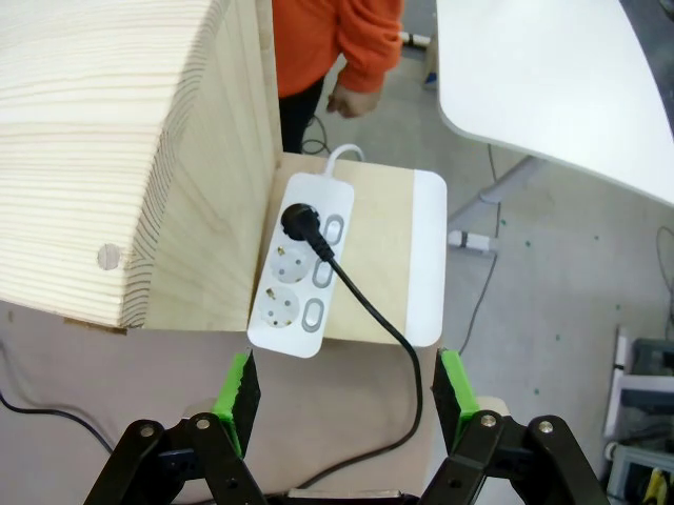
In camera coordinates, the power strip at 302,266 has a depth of 35.3 cm.
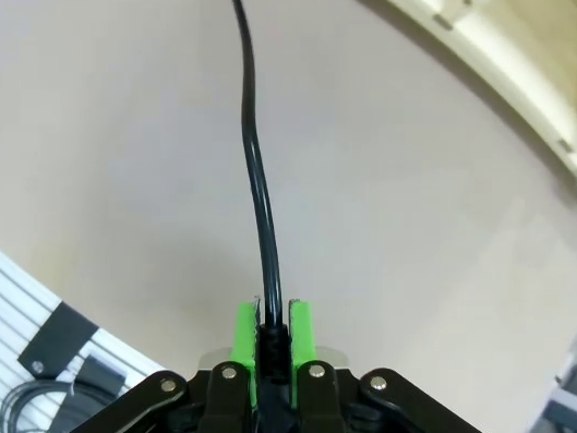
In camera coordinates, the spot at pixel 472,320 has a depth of 39.4 cm.
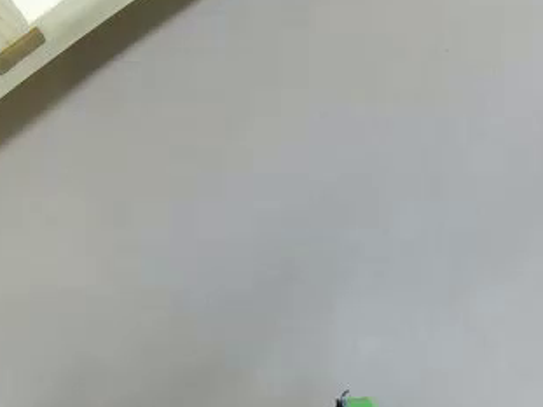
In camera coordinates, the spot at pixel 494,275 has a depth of 24.8 cm.
